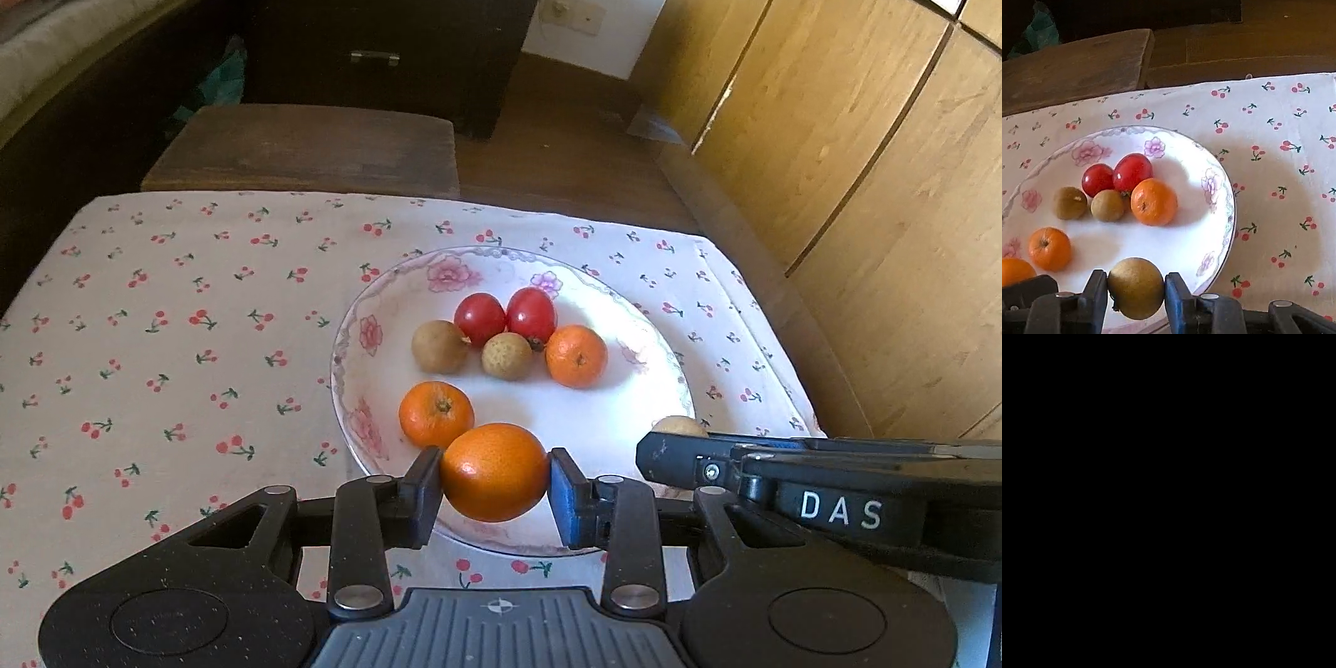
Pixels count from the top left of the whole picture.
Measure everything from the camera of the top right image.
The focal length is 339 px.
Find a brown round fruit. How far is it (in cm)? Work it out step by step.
Position in the image: (1135, 288)
Edge pixels: (1136, 257), (1136, 319)
Apparent size = 319 − 257 = 62 px
Physical size ≈ 2.6 cm
Distance from the camera = focal length × physical size ÷ apparent size = 339 × 2.6 ÷ 62 = 14.2 cm
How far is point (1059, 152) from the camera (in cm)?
29.5
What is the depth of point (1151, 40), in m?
0.449
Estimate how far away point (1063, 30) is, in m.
0.918
